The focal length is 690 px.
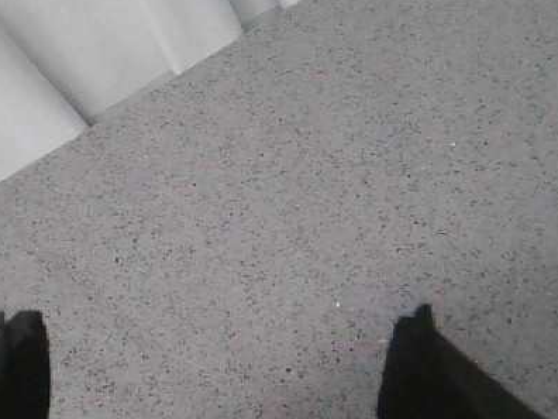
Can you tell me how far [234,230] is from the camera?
0.49m

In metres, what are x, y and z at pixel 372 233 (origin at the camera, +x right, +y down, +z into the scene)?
(0.062, 0.016, 0.470)

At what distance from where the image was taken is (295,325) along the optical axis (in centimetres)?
45.2

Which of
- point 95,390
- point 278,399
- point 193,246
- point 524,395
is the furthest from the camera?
point 193,246

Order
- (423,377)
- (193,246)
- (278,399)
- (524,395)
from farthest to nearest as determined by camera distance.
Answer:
(193,246), (278,399), (524,395), (423,377)

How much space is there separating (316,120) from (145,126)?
142mm

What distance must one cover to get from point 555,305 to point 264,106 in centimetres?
24.7

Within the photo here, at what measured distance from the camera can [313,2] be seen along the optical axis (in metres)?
0.58

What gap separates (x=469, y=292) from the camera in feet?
1.44

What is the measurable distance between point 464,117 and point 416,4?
4.59 inches

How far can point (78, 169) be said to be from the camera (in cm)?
55.5

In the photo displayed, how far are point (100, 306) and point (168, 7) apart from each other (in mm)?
226

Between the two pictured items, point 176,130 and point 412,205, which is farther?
point 176,130

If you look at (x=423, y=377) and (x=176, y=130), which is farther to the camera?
(x=176, y=130)

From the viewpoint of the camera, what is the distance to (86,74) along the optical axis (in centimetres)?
56.2

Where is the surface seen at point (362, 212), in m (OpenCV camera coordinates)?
(0.057, 0.002, 0.480)

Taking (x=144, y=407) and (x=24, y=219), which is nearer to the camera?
(x=144, y=407)

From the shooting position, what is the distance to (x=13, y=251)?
1.737 feet

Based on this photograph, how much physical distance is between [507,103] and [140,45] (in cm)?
28.1

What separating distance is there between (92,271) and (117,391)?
0.09 meters

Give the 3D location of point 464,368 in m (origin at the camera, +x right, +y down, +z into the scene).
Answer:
(0.025, 0.021, 0.099)

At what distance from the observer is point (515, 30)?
523 mm

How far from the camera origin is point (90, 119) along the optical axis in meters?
0.59
